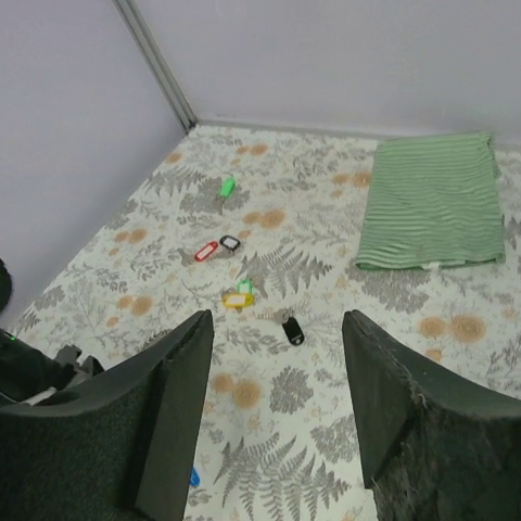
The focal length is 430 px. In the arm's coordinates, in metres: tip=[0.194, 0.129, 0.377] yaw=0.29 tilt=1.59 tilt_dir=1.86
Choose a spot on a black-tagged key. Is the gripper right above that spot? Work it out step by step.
Black-tagged key: at (294, 333)
Spot straight below the gripper: (393, 518)
Gap right in the image ≈ -0.097 m
Gap up in the image ≈ 0.225 m
Image right, in the arm's axes = (cos(yaw), sin(yaw)) = (cos(0.29), sin(0.29)) = (0.958, 0.286)
Image up, in the arm's axes = (-sin(yaw), cos(yaw)) = (-0.286, 0.958)
Move = gap right × image right + gap up × image up = -0.097 × (0.958, 0.286) + 0.225 × (-0.286, 0.958) = (-0.157, 0.188) m
Target = tip + move = (0.194, 0.129) + (-0.157, 0.188) = (0.037, 0.317) m
Distance to move = √((-0.157)² + 0.188²) = 0.245 m
Lined up (within 0.02 m)? 0.245 ≥ 0.02, so no
